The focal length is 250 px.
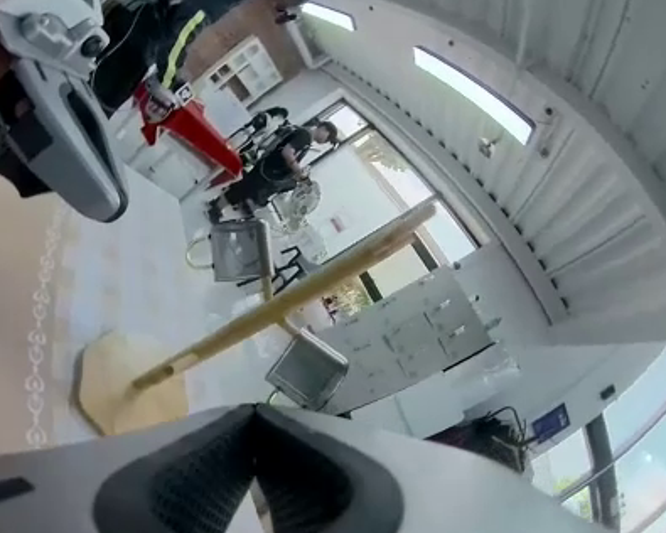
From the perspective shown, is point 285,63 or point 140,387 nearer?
point 140,387

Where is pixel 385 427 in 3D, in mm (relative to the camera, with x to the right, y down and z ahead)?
(602, 1586, 2365)

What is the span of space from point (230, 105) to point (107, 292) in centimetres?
170.9

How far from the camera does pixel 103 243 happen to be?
0.933 ft

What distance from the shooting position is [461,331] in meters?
2.512

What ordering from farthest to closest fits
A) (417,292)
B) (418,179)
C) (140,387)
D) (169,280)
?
(418,179) > (417,292) > (169,280) > (140,387)

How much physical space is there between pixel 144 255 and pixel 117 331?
0.564ft

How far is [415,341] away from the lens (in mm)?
2588

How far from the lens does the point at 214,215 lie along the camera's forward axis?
2.779 meters

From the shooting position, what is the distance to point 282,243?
297.3 centimetres

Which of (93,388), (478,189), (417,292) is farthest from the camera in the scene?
(478,189)

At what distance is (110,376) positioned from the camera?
0.196 m

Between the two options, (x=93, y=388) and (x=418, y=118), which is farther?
(x=418, y=118)

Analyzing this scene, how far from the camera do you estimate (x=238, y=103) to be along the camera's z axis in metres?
1.484

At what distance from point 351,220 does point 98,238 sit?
3144 millimetres

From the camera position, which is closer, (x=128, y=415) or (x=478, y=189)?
(x=128, y=415)

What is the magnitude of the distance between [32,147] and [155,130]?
1.468 metres

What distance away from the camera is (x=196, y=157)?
1.467 meters

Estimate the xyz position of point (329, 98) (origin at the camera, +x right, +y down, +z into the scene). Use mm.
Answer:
(87, -3027, 4283)

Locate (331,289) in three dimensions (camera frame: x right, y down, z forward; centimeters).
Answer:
(-0.1, 1.8, 20.2)

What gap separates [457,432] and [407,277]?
195.3 cm

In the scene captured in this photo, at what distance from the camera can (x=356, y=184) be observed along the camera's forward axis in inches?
161.96

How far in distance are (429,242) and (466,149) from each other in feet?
4.159
